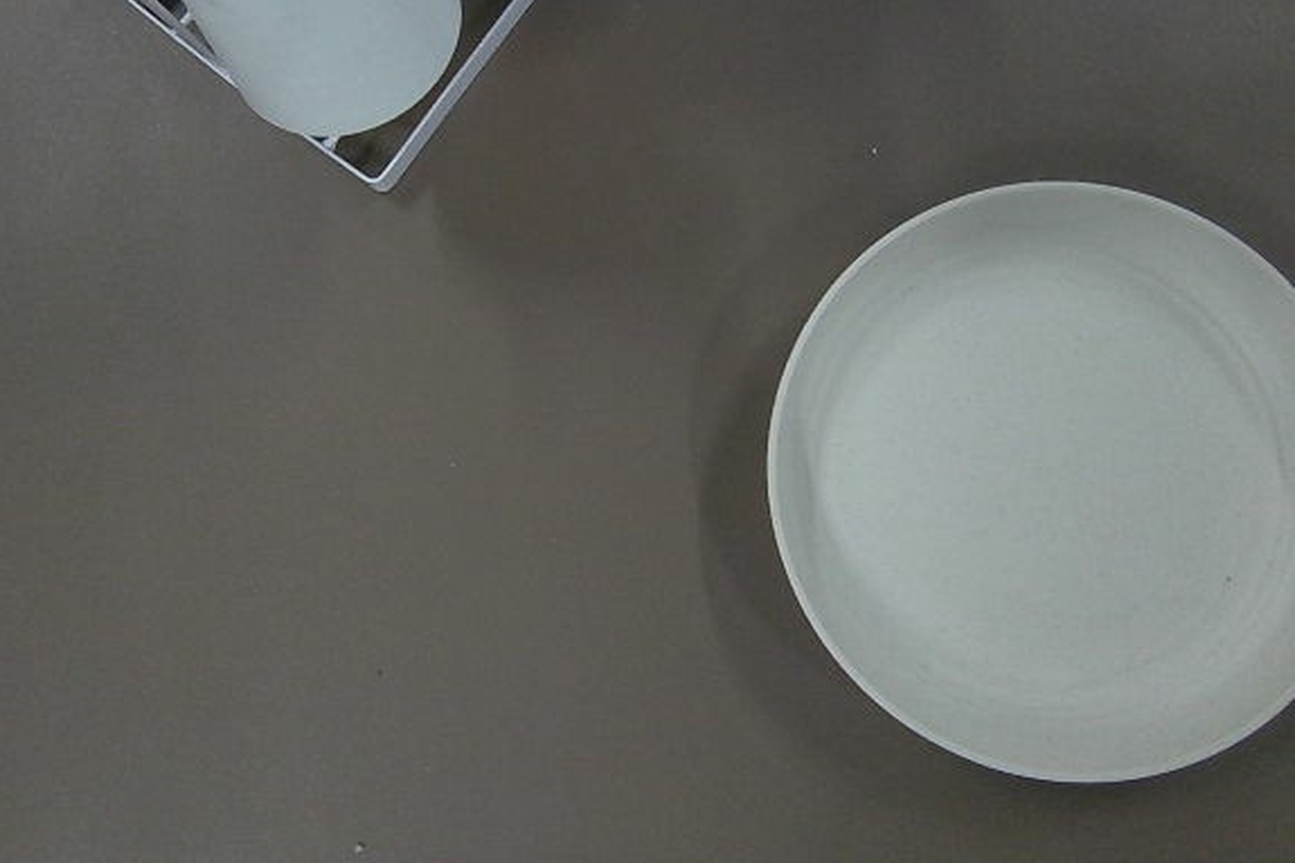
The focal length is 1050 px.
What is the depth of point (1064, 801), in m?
0.36
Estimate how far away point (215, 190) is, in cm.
41.6
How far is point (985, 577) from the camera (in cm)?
37.2
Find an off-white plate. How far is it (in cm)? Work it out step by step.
Location: (1032, 433)
Edges: (1031, 185), (1031, 776)
Size in pixels = 776 - 185 = 591 px
True size ≈ 19.9 cm
Depth = focal length × true size / size in pixels = 1050 × 19.9 / 591 = 35.4 cm
